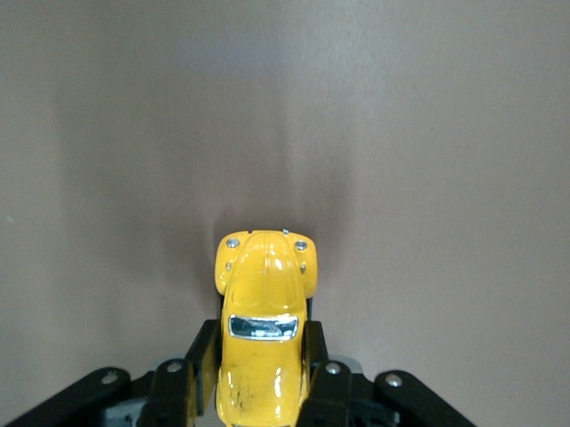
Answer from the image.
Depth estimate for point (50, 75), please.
around 161mm
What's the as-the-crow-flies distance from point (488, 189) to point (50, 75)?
around 219mm
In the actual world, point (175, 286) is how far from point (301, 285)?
around 71mm
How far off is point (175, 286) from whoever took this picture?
around 175mm
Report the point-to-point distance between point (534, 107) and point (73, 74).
around 222mm
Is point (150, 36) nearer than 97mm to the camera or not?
no
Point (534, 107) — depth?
around 166mm
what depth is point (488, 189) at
around 171mm
